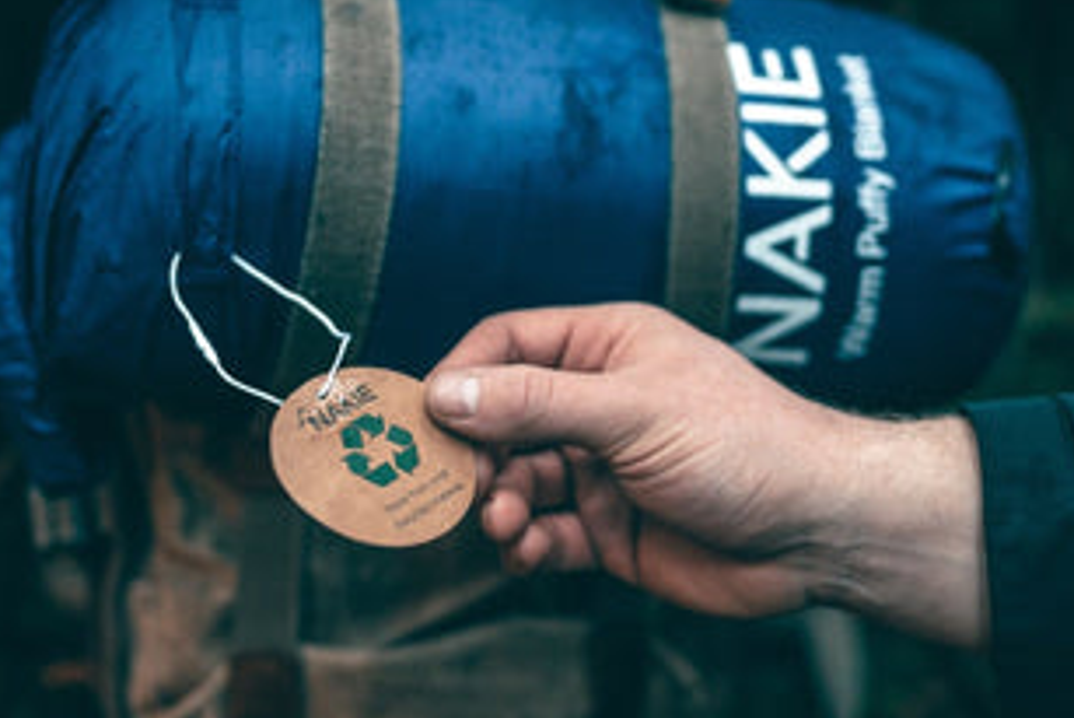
The depth of the white string on tag at 274,288 is 42 cm.
Between pixel 484,565 and the blue stuff sack, the one more in the foreground is the blue stuff sack.
From where the picture was taken, pixel 267,257 is about 43 cm away.
